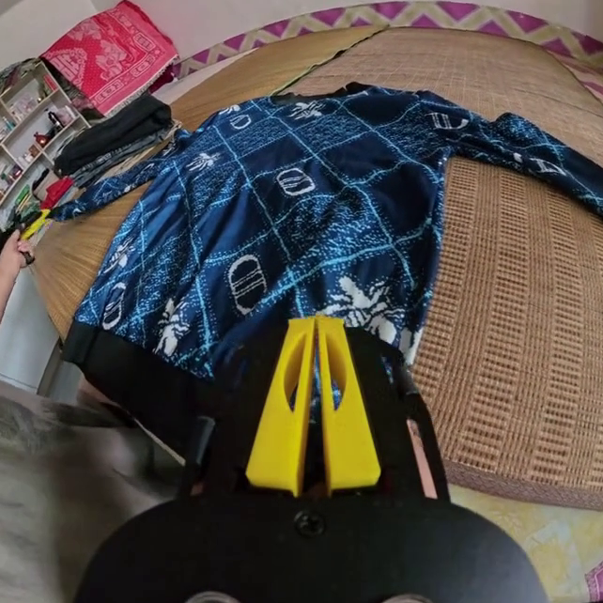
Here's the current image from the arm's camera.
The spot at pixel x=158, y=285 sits 44.5 cm from the camera.
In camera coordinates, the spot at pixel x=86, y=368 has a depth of 41.3 cm.
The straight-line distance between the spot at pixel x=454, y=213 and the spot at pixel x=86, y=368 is 69.2 cm.
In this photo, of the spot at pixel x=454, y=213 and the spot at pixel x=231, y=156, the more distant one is the spot at pixel x=231, y=156.
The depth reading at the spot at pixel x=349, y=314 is 30.6 cm.
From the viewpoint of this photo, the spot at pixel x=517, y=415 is 19.8 cm away.
